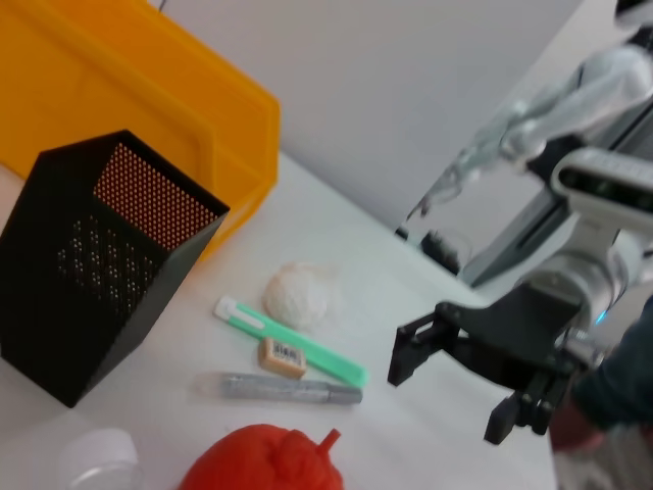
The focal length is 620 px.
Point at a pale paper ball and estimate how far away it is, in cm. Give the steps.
Position in the image: (300, 296)
Edge pixels: (289, 325), (313, 265)
Span in the image = √((313 − 289)² + (325 − 265)²) = 65 px
True span ≈ 5.0 cm
Depth = focal length × true span ÷ span in the image = 620 × 5.0 ÷ 65 = 47.7 cm
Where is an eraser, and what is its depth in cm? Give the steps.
Position in the image: (284, 359)
Edge pixels: (259, 350), (306, 367)
Span in the image = √((306 − 259)² + (367 − 350)²) = 50 px
True span ≈ 3.5 cm
Depth = focal length × true span ÷ span in the image = 620 × 3.5 ÷ 50 = 43.4 cm
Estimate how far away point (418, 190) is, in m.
0.794
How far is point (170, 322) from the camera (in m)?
0.410
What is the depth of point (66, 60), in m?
0.382
